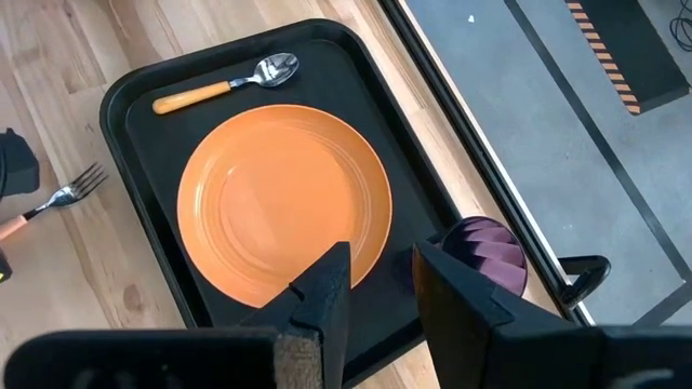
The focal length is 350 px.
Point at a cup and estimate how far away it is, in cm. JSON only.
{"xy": [489, 251], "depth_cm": 34.1}
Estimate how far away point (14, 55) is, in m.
0.422
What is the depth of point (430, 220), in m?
0.486
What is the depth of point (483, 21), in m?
1.743
